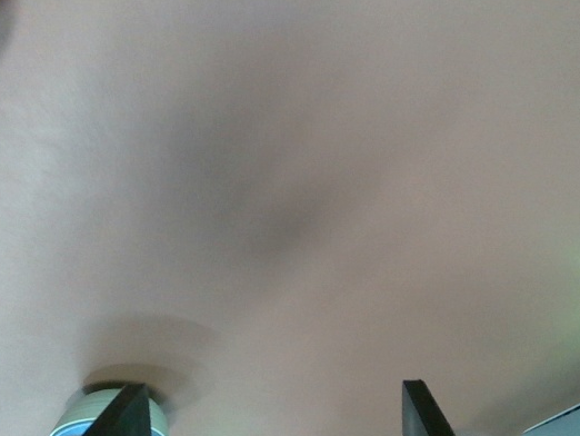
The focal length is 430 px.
[request] Tell which is farther away: pixel (31, 290) or pixel (68, 179).
[reply] pixel (31, 290)
[request] Measure pixel (31, 290) to pixel (178, 171), straight line.
[reply] 0.21 m
[request] In this picture, how far from the camera is pixel (58, 148)?
[reply] 0.33 m
[request] How far is pixel (178, 171) from where the picture was taken?
[reply] 0.34 m
[request] Of the two, pixel (77, 99) and pixel (496, 287), which is closest to the camera?
[reply] pixel (77, 99)
[request] Tell me how far into the scene pixel (271, 306) sits, measured from the camera.
[reply] 0.45 m
[request] How far off is pixel (496, 287) from pixel (271, 306)?
[reply] 0.24 m
